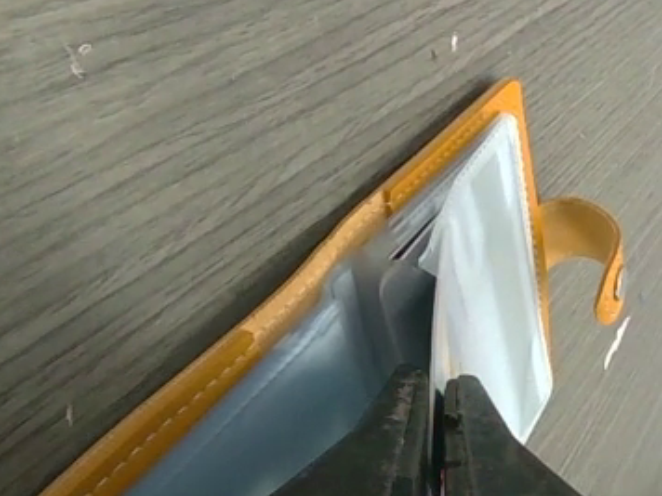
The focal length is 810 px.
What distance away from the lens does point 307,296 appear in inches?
5.70

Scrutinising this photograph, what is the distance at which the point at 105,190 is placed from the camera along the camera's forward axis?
11.5 centimetres

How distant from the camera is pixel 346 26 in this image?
0.149 m

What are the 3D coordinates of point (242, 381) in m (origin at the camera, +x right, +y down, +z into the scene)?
(-0.014, 0.022, 0.135)

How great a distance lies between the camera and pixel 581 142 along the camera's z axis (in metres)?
0.243

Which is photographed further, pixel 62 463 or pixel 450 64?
pixel 450 64

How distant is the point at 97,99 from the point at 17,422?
0.044 metres

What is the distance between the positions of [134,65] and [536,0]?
127 mm

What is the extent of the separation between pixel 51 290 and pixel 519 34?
137 mm

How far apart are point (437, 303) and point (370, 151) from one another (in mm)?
35

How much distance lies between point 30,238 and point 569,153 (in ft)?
0.565

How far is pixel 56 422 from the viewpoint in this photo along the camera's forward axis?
0.374 ft

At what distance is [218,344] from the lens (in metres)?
0.134

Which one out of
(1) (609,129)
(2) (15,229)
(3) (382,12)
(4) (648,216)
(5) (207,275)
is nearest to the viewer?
(2) (15,229)

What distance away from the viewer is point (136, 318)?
0.400ft

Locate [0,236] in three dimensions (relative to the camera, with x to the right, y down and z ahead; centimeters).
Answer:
(-4.0, -0.1, 10.5)

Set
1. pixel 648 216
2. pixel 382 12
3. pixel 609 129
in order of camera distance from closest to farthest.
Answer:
pixel 382 12, pixel 609 129, pixel 648 216

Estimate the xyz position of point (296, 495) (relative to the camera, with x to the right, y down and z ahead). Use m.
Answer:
(-0.003, 0.027, 0.087)

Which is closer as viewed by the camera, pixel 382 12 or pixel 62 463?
pixel 62 463

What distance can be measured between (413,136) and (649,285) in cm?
19.4

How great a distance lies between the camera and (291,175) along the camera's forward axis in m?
0.144

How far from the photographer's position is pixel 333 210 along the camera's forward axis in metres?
0.154

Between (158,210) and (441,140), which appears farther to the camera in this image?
(441,140)
